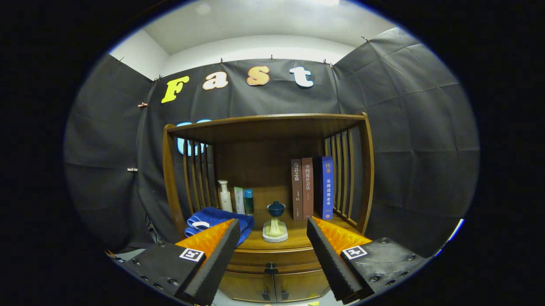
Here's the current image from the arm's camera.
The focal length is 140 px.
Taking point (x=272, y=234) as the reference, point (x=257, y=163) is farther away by 0.319 m.
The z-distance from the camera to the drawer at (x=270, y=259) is 0.277 m.
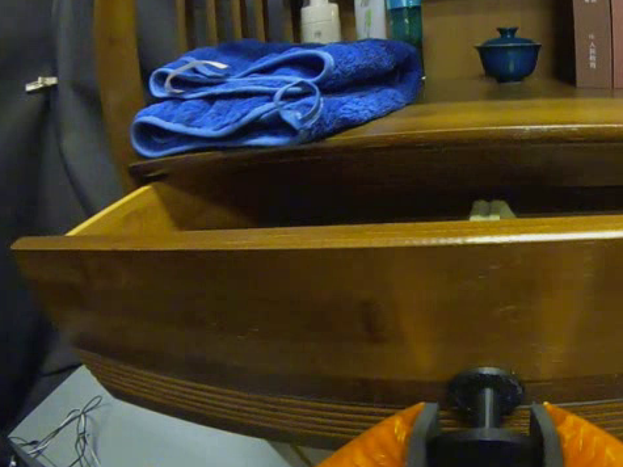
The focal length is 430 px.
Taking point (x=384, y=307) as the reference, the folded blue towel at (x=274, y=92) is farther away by 0.110 m.
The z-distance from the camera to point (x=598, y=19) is 0.276 m.
